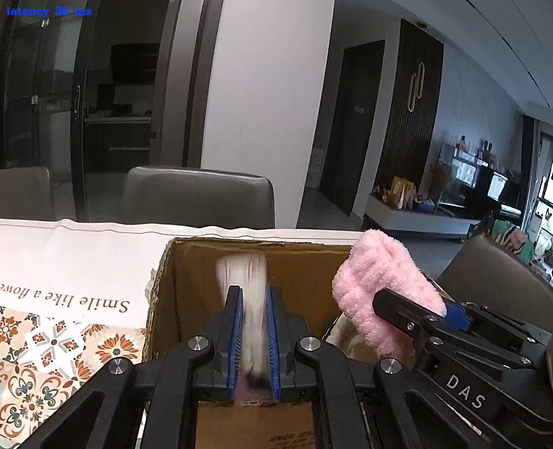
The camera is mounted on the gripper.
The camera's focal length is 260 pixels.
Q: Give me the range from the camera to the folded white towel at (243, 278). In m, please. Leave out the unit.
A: 0.13
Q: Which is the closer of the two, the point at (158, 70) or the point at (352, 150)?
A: point at (158, 70)
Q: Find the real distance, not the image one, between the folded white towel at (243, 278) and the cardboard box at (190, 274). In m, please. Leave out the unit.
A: 0.11
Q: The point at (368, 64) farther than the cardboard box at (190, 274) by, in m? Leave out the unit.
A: 2.26
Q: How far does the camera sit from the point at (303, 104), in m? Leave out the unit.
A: 1.27
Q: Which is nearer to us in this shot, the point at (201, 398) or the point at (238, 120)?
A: point at (201, 398)
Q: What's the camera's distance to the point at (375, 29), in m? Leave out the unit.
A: 2.20
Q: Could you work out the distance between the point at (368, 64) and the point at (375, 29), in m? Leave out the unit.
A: 0.46
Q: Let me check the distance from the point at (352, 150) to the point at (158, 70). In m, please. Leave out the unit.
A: 2.32
